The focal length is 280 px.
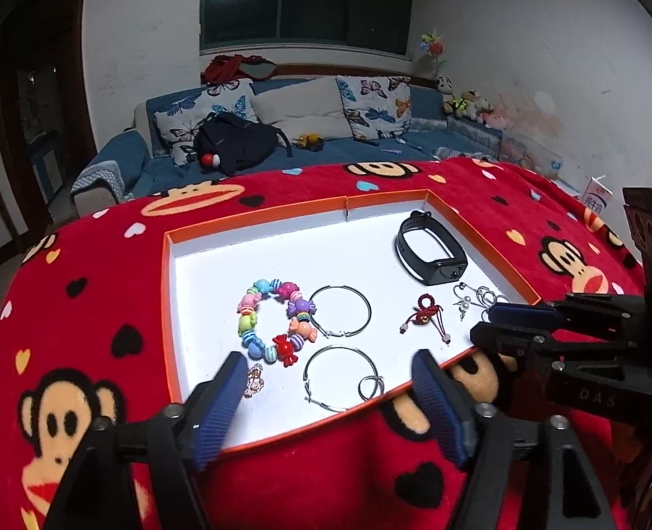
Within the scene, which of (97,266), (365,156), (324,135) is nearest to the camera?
(97,266)

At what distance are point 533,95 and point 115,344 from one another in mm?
2396

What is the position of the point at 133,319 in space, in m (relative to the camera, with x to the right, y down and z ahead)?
(-0.162, 0.043, 0.189)

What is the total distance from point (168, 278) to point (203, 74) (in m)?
1.817

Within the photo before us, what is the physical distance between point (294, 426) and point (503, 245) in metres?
0.313

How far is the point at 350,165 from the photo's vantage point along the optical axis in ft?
1.401

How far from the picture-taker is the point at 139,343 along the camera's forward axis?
0.174 m

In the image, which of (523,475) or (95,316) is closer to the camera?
(523,475)

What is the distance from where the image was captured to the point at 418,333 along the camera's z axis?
7.91 inches

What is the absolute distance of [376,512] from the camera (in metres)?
0.106

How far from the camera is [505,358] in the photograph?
0.188 meters

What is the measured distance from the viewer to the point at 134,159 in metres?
1.100

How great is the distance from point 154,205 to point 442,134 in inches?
84.10

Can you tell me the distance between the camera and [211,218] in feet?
0.974

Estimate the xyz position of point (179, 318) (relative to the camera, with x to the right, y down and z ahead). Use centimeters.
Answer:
(-11.2, 3.9, 19.0)

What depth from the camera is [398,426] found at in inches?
5.82

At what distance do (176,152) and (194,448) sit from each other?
1.540 m

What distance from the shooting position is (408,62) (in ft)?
7.183

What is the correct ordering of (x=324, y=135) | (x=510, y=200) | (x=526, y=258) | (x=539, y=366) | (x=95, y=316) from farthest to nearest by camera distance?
1. (x=324, y=135)
2. (x=510, y=200)
3. (x=526, y=258)
4. (x=95, y=316)
5. (x=539, y=366)

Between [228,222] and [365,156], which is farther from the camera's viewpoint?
[365,156]

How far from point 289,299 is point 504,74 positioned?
2396 mm

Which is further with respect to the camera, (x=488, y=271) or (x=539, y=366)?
(x=488, y=271)

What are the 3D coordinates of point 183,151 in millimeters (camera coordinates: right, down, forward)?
(-734, -597, 1219)
